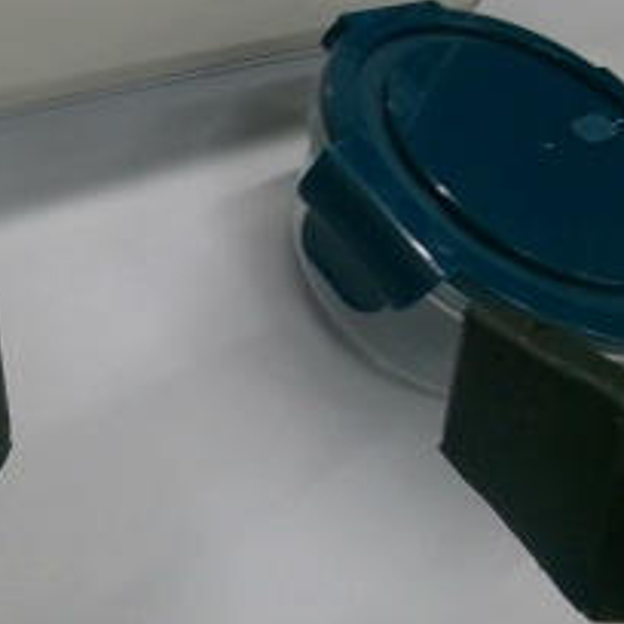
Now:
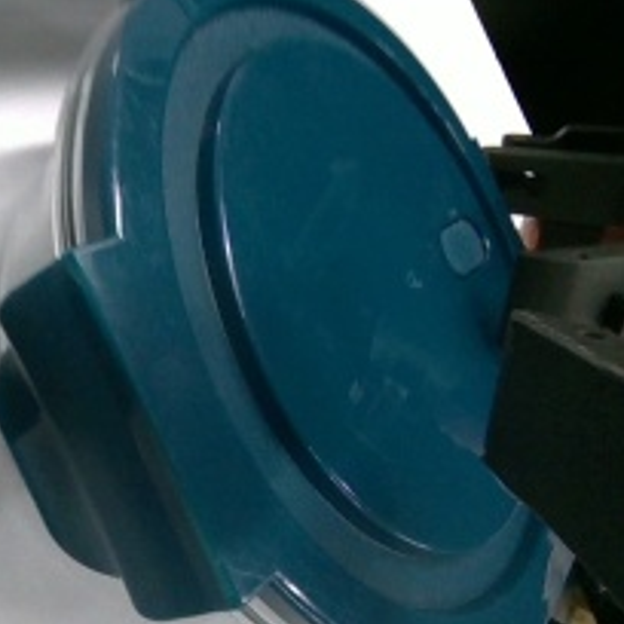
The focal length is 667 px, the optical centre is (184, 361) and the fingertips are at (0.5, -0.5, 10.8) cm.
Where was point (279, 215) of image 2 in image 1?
[439, 122]
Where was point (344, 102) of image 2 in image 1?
[476, 64]
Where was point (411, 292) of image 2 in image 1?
[547, 149]
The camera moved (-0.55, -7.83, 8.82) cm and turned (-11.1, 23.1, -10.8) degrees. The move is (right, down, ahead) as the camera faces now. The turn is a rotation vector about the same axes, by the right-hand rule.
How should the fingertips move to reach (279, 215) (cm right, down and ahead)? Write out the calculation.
Match in image 1: (439, 122)
Lens distortion: small
Corrected for the turn = (439, 122) rotated by (11.1, -23.1, 10.8) degrees = (220, 19)
Shift in y = 19 - 215 = -196 px
Pixels from centre = 19 - 361 = -342 px
Depth = (focal length * move down - pixels from centre * move ahead) / shift = (667 * (-7.83) - (-342) * 8.82) / (-196) = (-5222.61 - (-3016.44)) / (-196) = -2206.17 / (-196) = 11.3 cm
Right of the camera = (x - centre x) * depth / focal length = (279 - 184) * 11.3 / 667 = 1.6 cm
Down from the camera = (y - centre y) * depth / focal length = (215 - 361) * 11.3 / 667 = -2.5 cm
Offset = (right, down, depth) - fingertips = (1.6, -2.5, 11.3) - (0.5, -0.5, 10.8) = (1.1, -2.0, 0.5) cm
Is that point where the fingertips would close? maybe
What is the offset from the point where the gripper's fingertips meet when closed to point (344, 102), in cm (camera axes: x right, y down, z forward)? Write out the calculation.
Match in image 1: (476, 64)
Lens distortion: small
Corrected for the turn = (476, 64) rotated by (11.1, -23.1, 10.8) degrees = (265, -28)
Shift in y = -28 - 102 = -130 px
Pixels from centre = -28 - 361 = -389 px
Depth = (focal length * move down - pixels from centre * move ahead) / shift = (667 * (-7.83) - (-389) * 8.82) / (-130) = (-5222.61 - (-3430.98)) / (-130) = -1791.63 / (-130) = 13.8 cm
Right of the camera = (x - centre x) * depth / focal length = (344 - 184) * 13.8 / 667 = 3.3 cm
Down from the camera = (y - centre y) * depth / focal length = (102 - 361) * 13.8 / 667 = -5.4 cm
Offset = (right, down, depth) - fingertips = (3.3, -5.4, 13.8) - (0.5, -0.5, 10.8) = (2.8, -4.9, 3.0) cm
Is that point where the fingertips would close? no
